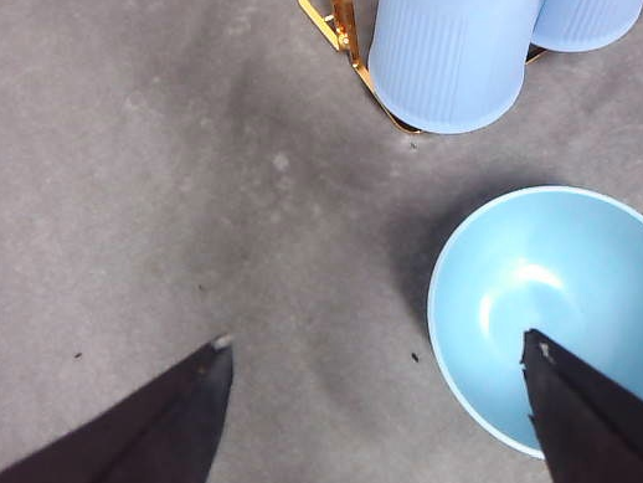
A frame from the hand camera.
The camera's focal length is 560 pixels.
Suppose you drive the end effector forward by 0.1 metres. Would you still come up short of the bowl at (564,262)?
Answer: Yes
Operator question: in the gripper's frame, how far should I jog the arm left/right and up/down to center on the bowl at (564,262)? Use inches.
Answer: Right 3.8 inches, down 2.3 inches
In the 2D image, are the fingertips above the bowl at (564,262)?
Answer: No
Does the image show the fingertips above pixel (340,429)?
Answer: Yes
